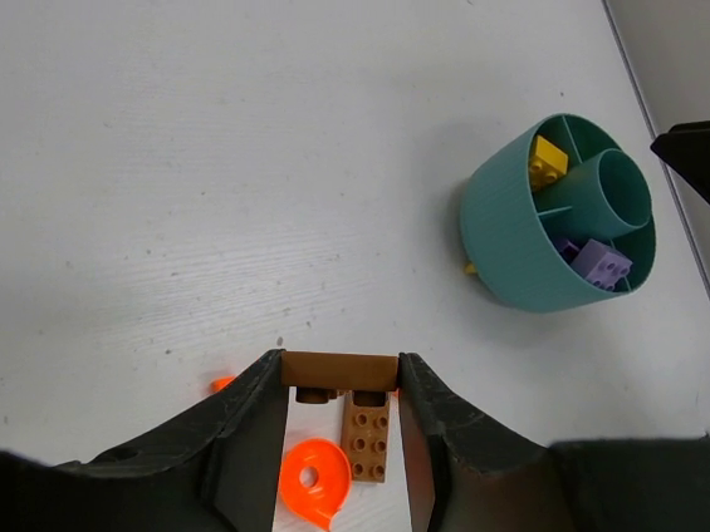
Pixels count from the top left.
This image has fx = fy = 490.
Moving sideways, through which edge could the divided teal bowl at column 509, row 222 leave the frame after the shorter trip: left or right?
right
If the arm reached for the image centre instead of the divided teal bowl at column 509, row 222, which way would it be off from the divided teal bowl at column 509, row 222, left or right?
left
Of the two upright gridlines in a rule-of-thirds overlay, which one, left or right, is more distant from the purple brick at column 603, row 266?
left
